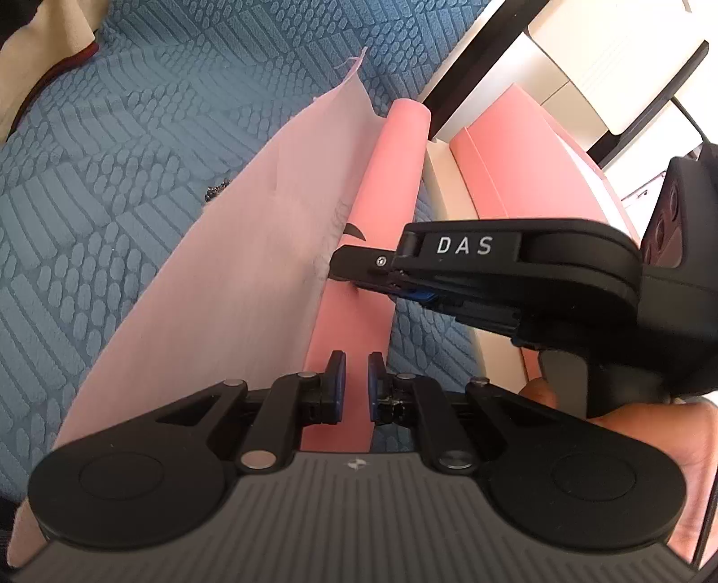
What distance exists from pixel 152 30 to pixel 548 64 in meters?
0.785

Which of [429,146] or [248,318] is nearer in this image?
[248,318]

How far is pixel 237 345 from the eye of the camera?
0.508 ft

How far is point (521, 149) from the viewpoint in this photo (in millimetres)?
301

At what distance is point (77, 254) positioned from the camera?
13.4 cm

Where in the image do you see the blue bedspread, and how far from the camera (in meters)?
(112, 148), 0.167 meters

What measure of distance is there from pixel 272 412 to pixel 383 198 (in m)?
0.166

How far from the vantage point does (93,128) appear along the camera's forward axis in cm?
16.2

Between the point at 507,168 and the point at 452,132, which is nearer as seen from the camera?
the point at 507,168

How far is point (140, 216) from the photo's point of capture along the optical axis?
164mm

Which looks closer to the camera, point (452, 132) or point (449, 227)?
point (449, 227)

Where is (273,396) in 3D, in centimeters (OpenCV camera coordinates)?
(-2.4, 3.0, 8.8)

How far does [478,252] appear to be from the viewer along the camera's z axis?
0.315 feet

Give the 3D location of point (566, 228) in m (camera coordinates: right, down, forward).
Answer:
(0.052, -0.015, 0.075)

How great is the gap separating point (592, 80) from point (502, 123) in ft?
0.656

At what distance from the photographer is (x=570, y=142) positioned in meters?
0.402

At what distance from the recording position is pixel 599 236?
6.9 centimetres

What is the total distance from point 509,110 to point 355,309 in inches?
11.98
